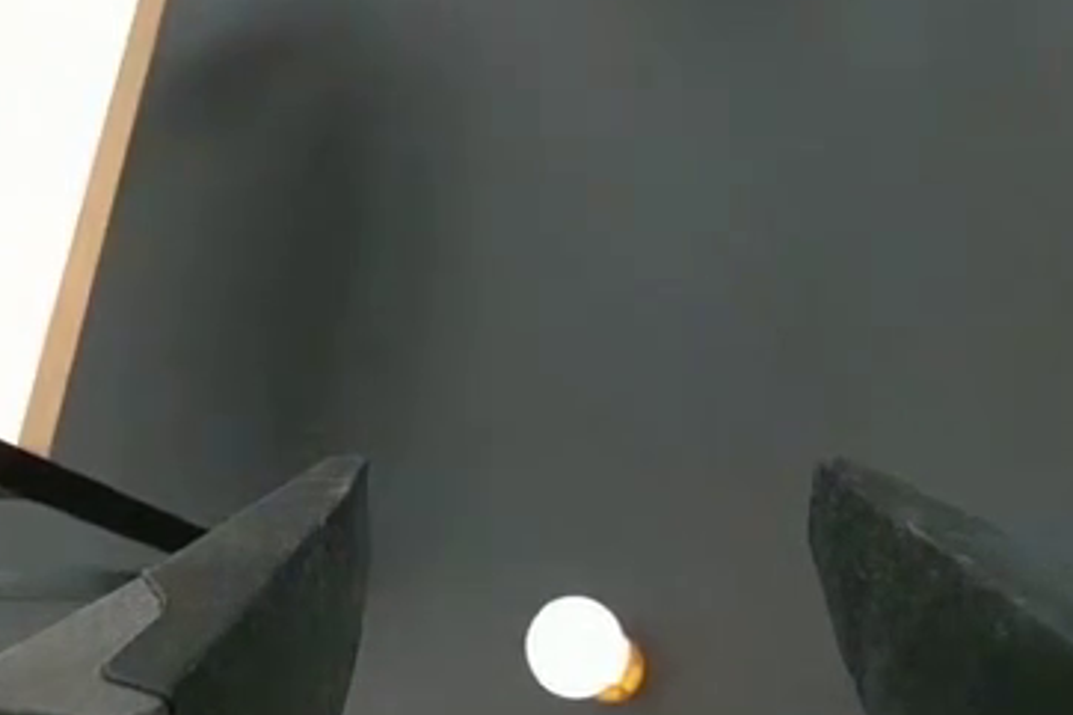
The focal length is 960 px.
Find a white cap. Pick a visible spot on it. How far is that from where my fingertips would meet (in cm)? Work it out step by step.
Where the fingertips would meet: pixel (589, 517), depth: about 11.0 cm
White cap: pixel (573, 639), depth: about 26.4 cm
Forward = object depth - fingertip depth = 26.4 - 11.0 = 15.4 cm
Right of the fingertips: about 1.0 cm
Down from the fingertips: about 6.1 cm
Distance = sqrt(forward^2 + right^2 + down^2) = sqrt(15.4^2 + 1.0^2 + 6.1^2) = 16.6 cm
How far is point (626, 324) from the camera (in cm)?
36.6
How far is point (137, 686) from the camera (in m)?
0.060
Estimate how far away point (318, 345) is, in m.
0.400
